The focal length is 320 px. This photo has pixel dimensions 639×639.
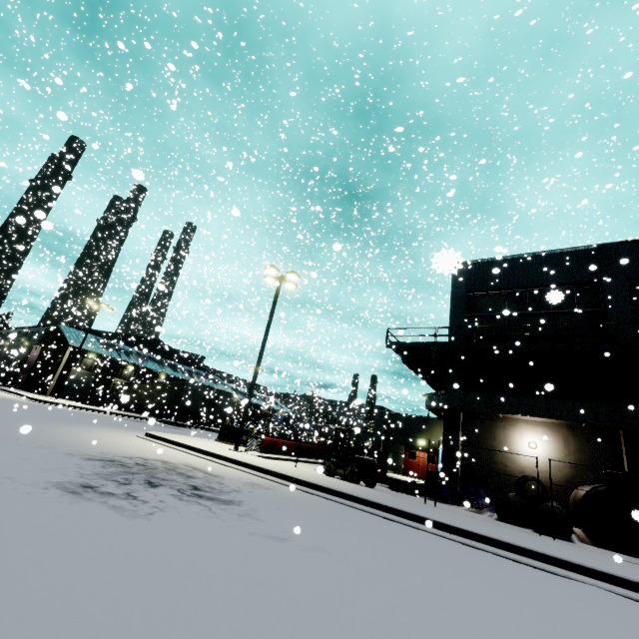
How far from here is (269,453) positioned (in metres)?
18.2

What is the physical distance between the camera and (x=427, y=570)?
16.8 feet

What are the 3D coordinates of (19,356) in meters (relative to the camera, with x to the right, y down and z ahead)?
(-38.53, 4.81, 41.03)

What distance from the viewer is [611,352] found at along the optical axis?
15164 mm

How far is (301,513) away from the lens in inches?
279

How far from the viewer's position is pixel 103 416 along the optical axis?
81.4ft

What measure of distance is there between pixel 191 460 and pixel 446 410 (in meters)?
14.7

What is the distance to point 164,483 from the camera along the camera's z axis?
23.8ft

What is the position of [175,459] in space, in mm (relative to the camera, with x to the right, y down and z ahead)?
(-4992, 4854, 11055)

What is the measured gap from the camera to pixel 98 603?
8.61ft

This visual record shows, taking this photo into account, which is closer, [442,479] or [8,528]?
[8,528]

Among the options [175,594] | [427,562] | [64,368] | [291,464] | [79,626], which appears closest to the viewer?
[79,626]

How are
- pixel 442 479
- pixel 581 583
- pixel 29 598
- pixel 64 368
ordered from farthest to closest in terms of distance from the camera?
pixel 64 368 → pixel 442 479 → pixel 581 583 → pixel 29 598

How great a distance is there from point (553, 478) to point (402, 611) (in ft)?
55.5

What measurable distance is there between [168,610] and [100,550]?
139 cm

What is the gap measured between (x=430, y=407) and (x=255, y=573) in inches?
714

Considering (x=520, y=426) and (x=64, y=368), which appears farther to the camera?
(x=64, y=368)

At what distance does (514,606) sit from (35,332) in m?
54.8

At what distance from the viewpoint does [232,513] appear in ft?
19.6

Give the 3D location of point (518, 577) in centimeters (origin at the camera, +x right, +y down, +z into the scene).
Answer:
(358, 463, 573)

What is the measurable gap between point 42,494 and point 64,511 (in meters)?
0.86

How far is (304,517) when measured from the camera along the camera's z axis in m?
6.80

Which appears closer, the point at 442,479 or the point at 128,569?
the point at 128,569
